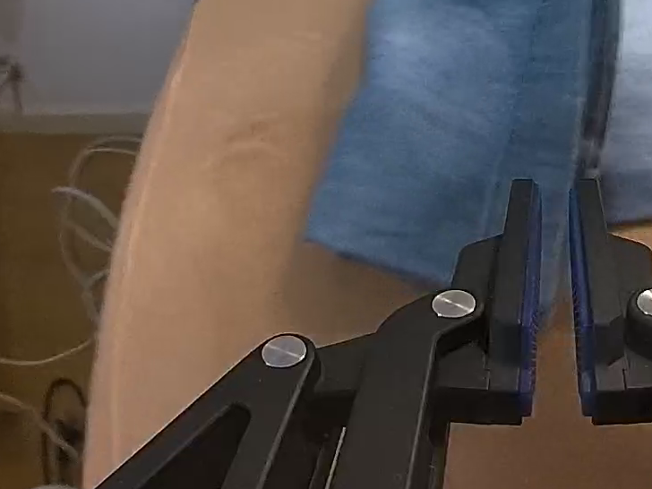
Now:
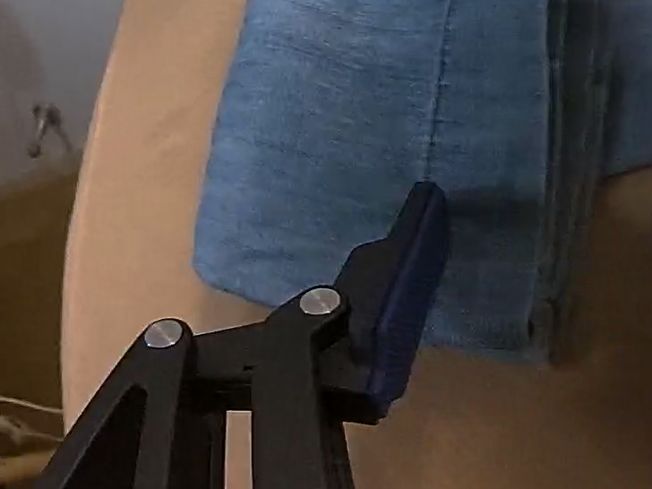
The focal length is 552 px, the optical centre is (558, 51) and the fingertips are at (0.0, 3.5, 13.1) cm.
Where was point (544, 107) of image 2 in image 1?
[571, 177]
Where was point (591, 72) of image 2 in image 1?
[586, 164]
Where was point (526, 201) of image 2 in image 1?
[556, 229]
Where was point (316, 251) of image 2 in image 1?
[422, 234]
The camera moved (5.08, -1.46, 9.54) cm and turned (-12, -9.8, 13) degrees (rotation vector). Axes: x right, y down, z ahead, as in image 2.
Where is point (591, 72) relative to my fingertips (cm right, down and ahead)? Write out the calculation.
In image 1: (586, 164)
Lens distortion: small
Without the rotation = (586, 164) rotated by (12, 9.8, -13) degrees = (693, 29)
Disparity in x = 693 - 591 = 102 px
Pixels from centre = 693 - 558 = 135 px
Depth = (focal length · move right - pixels from centre · move ahead) / disparity = (552 · 5.08 - 135 · 9.54) / 102 = (2804.16 - 1287.9) / 102 = 1516.26 / 102 = 14.9 cm
Right of the camera = (x - centre x) · depth / focal length = (591 - 558) · 14.9 / 552 = 0.9 cm
Down from the camera = (y - centre y) · depth / focal length = (72 - 51) · 14.9 / 552 = 0.6 cm
From the fingertips = (right, down, depth) - fingertips = (0.9, 0.6, 14.9) - (0.0, 3.5, 13.1) = (0.9, -2.9, 1.8) cm
Between the fingers? no
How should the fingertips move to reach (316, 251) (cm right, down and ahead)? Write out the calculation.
In image 1: (422, 234)
Lens distortion: too large to triangulate
Depth ≈ 13.0 cm
Right of the camera ≈ -6.4 cm
Down from the camera ≈ 5.3 cm
From the fingertips = (right, down, depth) - fingertips = (-6.4, 5.3, 13.0) - (0.0, 3.5, 13.1) = (-6.4, 1.8, -0.1) cm
Between the fingers? no
